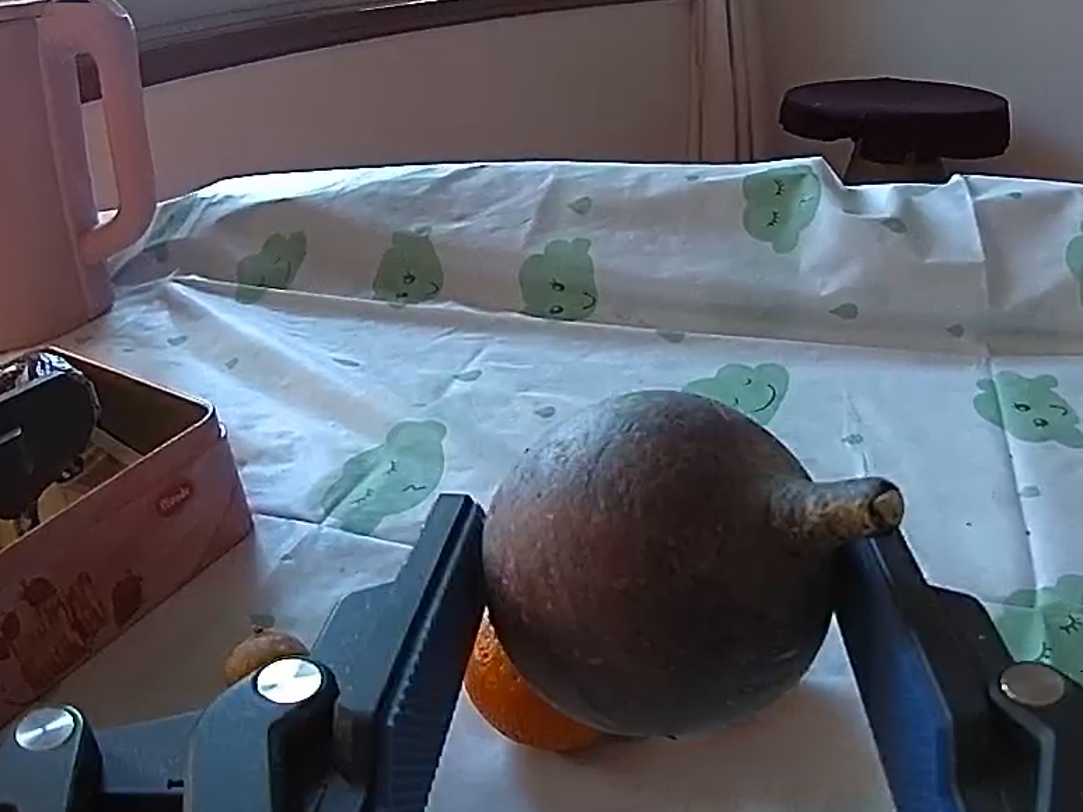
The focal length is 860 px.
Q1. Against the small brownish fruit at (x=661, y=550), is the orange at (x=506, y=702) farther from or nearer to the camera? Reply farther or closer.
A1. farther

Q2. Is a finger opening of 9.8 cm wide enough for the small brownish fruit at (x=661, y=550)? Yes or no?
A2. yes

Q3. On screen, must the orange at (x=506, y=702) move down or up to reach the small brownish fruit at (x=661, y=550)?
A3. up

